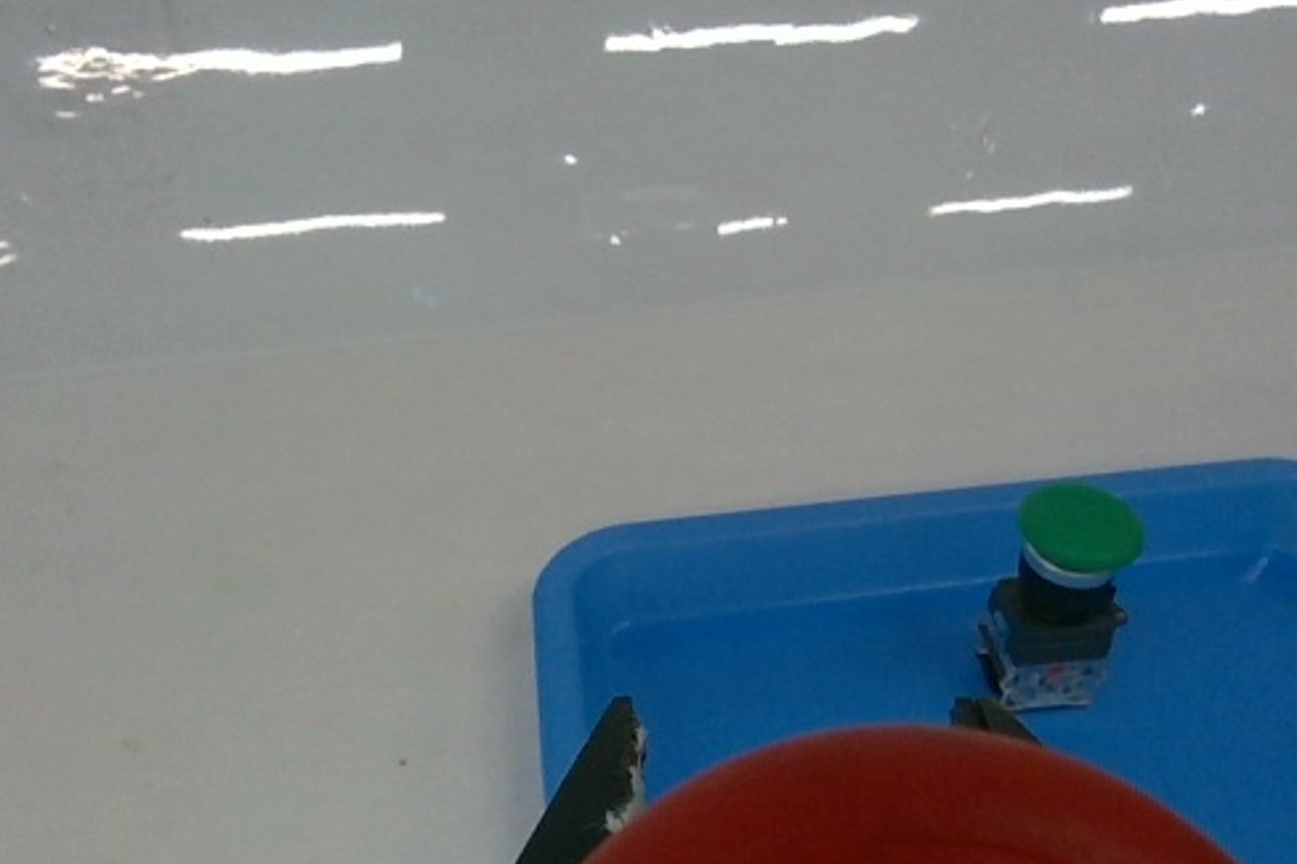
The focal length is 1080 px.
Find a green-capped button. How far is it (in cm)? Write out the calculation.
Location: (1077, 525)
Endpoints: (1021, 529), (1141, 529)
Size in pixels = 1141 - 1021 = 120 px
Physical size ~ 3.8 cm
Distance = focal length * physical size / size in pixels = 1080 * 3.8 / 120 = 34.2 cm
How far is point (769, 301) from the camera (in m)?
0.60
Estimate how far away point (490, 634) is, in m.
0.40
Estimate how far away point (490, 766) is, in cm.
35.4
